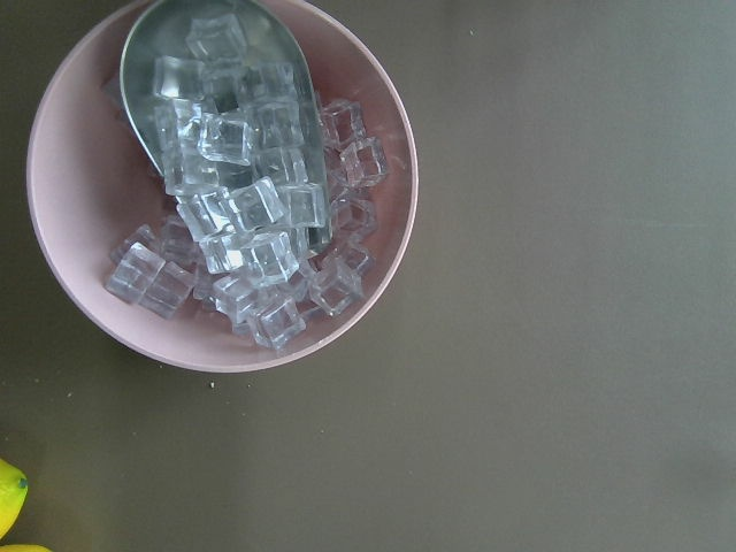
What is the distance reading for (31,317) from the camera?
365 mm

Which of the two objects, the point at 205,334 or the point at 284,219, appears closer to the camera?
the point at 284,219

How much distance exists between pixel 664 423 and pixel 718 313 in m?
0.09

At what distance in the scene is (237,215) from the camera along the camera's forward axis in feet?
0.93

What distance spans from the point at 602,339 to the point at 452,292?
0.12 metres

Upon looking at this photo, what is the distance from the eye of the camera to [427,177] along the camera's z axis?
1.224 ft

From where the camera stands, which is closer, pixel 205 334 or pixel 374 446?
pixel 205 334

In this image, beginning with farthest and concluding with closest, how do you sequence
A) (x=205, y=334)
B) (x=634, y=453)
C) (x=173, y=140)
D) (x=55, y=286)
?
1. (x=634, y=453)
2. (x=55, y=286)
3. (x=205, y=334)
4. (x=173, y=140)

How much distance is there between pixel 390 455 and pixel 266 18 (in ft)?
0.95

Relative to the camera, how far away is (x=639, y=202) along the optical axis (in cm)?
38.2

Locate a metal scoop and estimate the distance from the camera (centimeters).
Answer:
(144, 52), 26.5 centimeters

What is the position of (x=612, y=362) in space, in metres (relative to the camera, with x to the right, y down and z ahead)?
(0.177, 0.064, 0.387)

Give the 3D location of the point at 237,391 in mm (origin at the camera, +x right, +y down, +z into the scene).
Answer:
(-93, 83, 374)

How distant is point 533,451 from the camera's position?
38.7cm

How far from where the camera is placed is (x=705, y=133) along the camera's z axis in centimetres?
38.2

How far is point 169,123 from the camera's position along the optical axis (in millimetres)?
279

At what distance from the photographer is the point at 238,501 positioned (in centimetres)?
37.8

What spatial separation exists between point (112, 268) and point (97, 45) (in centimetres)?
12.0
